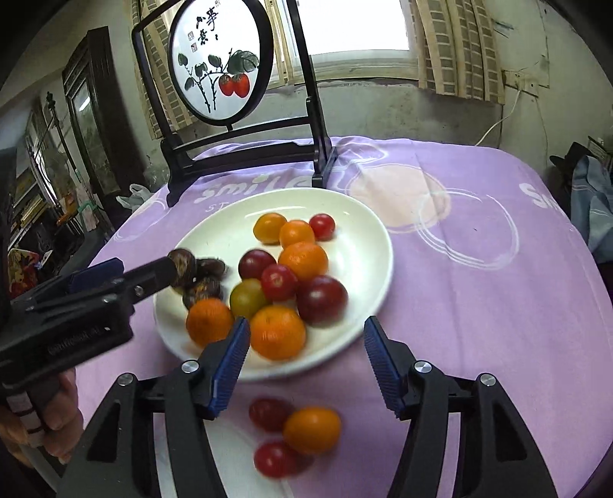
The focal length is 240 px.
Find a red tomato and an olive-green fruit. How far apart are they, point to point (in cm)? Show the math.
Red tomato: pixel (279, 281), depth ≈ 17.5 cm
Olive-green fruit: pixel (249, 299), depth ≈ 18.6 cm
Offset in the image plane ≈ 3.0 cm
Depth offset = 18.6 - 17.5 = 1.1 cm
Straight-line distance = √(offset in the image plane² + depth offset²) = √(3.0² + 1.1²) = 3.2 cm
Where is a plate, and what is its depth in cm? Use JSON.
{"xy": [364, 245], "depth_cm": 24.0}
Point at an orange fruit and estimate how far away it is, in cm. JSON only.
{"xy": [311, 428], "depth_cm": 11.9}
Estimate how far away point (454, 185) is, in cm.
29.1
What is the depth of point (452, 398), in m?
0.062
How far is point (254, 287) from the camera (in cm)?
19.1
